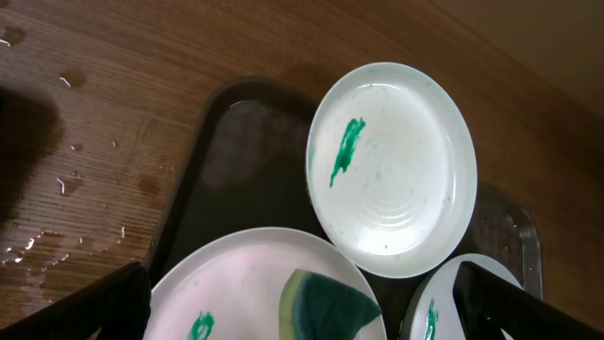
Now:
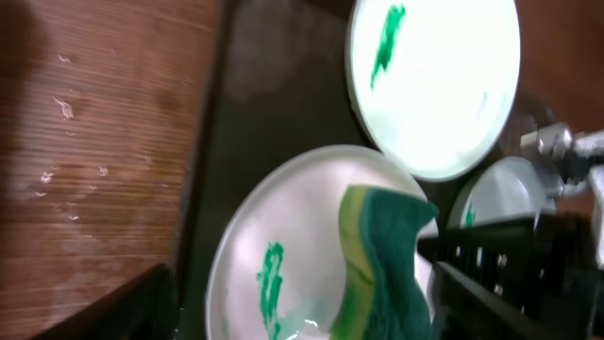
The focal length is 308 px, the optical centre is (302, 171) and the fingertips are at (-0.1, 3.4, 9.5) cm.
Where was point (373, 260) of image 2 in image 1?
out of view
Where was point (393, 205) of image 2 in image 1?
[330, 295]
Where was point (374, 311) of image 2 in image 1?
out of view
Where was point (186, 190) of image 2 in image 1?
[148, 261]
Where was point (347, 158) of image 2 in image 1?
[296, 242]
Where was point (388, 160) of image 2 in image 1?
[335, 250]
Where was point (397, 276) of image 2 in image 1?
out of view
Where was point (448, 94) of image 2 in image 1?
[410, 196]
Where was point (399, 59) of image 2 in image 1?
[359, 164]
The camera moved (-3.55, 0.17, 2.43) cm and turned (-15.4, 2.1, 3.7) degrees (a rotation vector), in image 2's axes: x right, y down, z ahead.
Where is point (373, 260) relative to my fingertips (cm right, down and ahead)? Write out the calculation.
In image 1: out of view, so can't triangulate
Estimated depth ~ 20.0 cm
Right of the camera ~ 4.7 cm
Down from the camera ~ 5.9 cm
From the fingertips = (right, down, depth) - fingertips = (4.7, 5.9, 20.0) - (-0.1, 3.4, 9.5) = (4.8, 2.5, 10.5) cm
Would the fingertips close on that exact spot? no
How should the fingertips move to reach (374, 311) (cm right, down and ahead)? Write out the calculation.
In image 1: out of view, so can't triangulate
Estimated depth ~ 19.9 cm
Right of the camera = (x - centre x) * depth / focal length = (374 - 302) * 19.9 / 308 = 4.7 cm
Down from the camera = (y - centre y) * depth / focal length = (311 - 171) * 19.9 / 308 = 9.0 cm
From the fingertips = (right, down, depth) - fingertips = (4.7, 9.0, 19.9) - (-0.1, 3.4, 9.5) = (4.8, 5.6, 10.4) cm
Would the fingertips close on that exact spot? no
